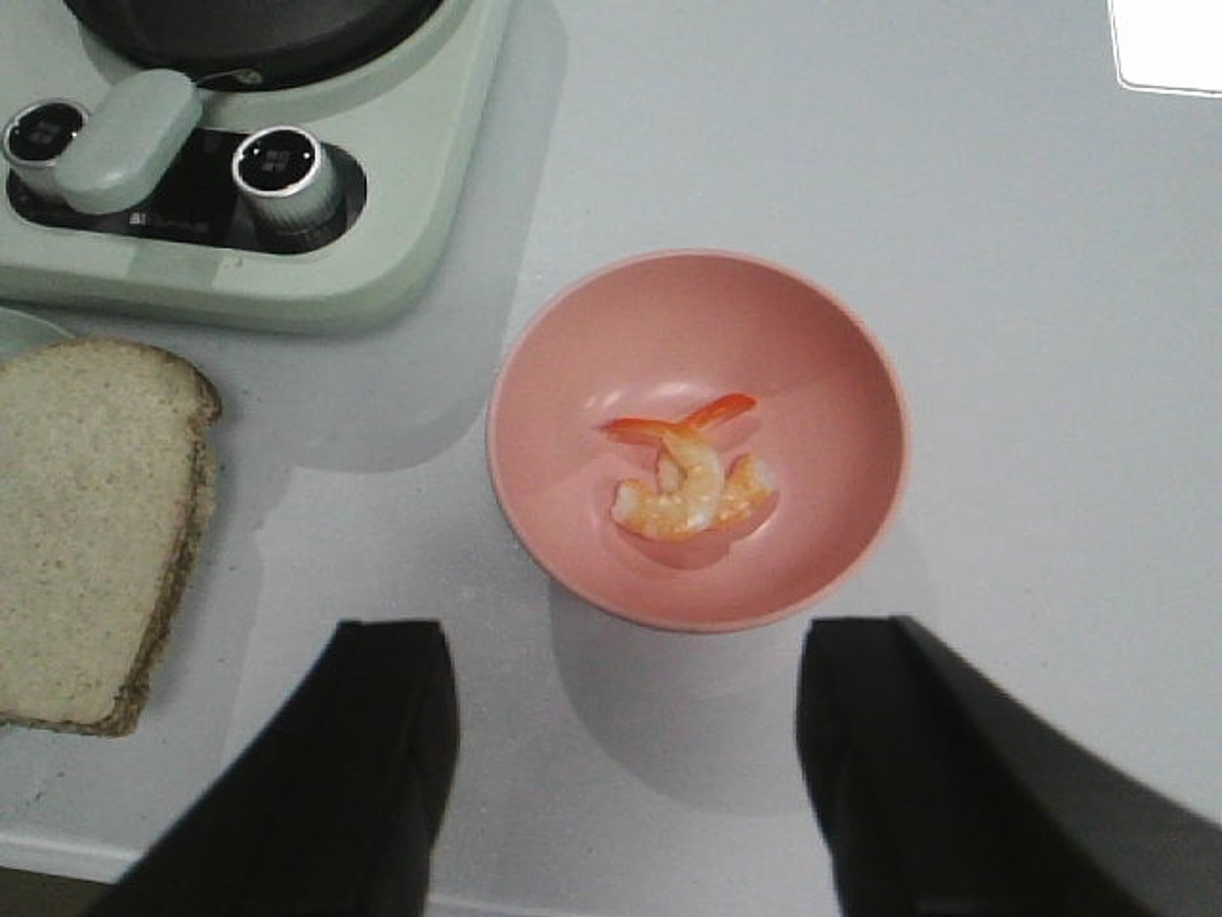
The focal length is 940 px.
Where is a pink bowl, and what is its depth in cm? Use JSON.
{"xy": [663, 333], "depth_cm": 34.9}
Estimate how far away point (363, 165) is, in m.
0.351
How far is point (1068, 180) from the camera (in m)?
0.409
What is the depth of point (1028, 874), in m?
0.075
